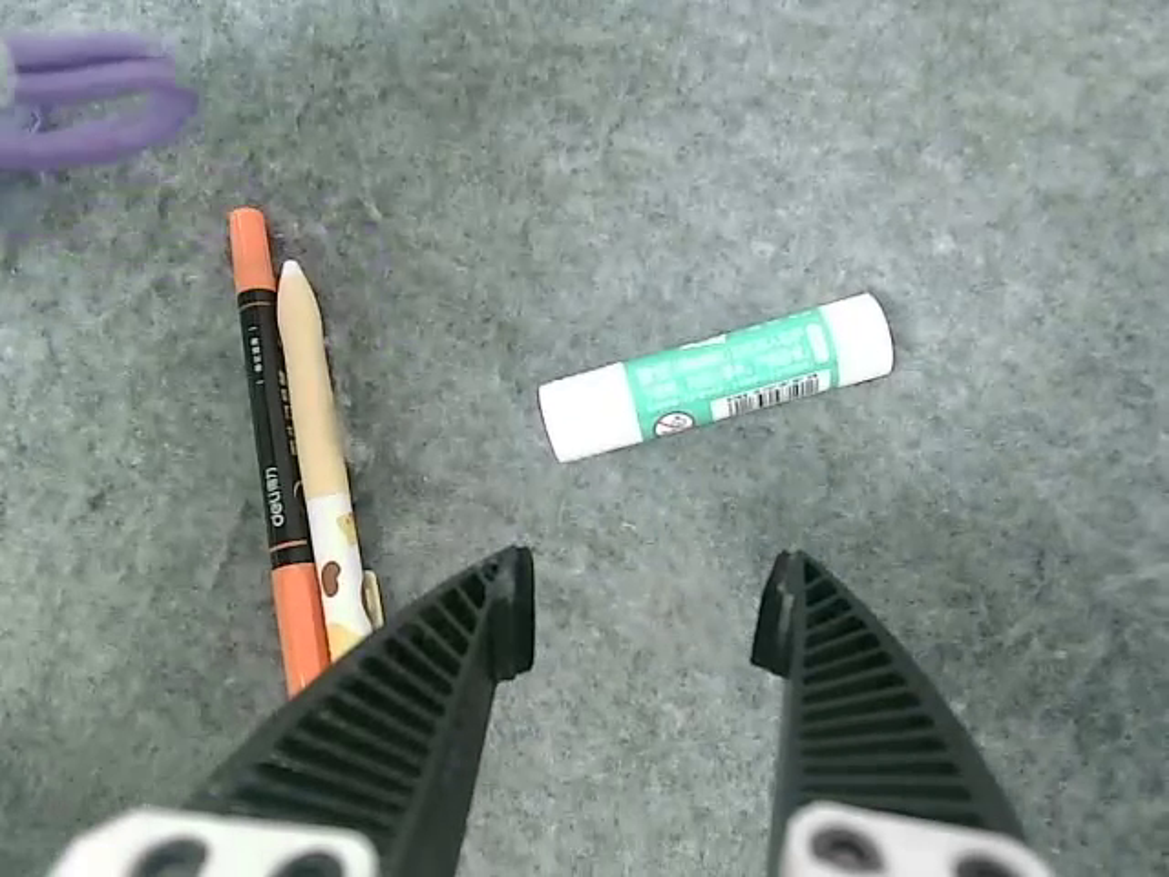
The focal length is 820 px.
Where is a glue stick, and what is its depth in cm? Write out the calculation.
Location: (833, 346)
Edge pixels: (547, 426), (888, 330)
Size in pixels = √((888 − 547)² + (426 − 330)²) = 354 px
Actual size ≈ 8.3 cm
Distance = focal length × actual size / size in pixels = 820 × 8.3 / 354 = 19.2 cm
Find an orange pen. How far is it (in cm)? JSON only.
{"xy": [289, 549], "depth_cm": 20.4}
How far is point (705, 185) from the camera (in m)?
0.225
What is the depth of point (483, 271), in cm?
22.6
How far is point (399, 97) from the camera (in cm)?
24.6
